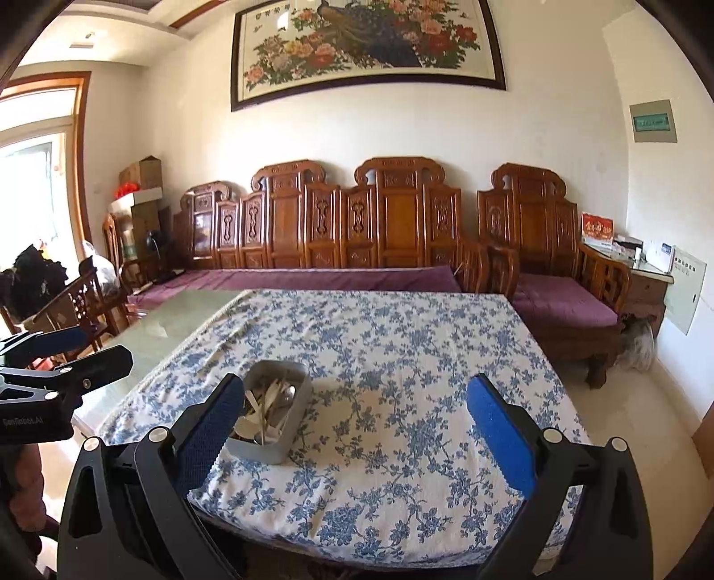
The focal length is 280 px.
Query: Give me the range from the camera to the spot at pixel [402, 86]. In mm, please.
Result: About 1267 millimetres
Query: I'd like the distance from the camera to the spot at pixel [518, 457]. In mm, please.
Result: About 67 millimetres
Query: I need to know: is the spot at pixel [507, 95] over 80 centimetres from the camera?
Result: Yes
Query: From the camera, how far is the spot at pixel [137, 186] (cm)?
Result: About 156.0 centimetres
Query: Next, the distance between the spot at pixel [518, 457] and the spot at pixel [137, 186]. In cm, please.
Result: About 254.7 centimetres
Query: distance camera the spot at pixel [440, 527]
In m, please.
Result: About 0.255 metres
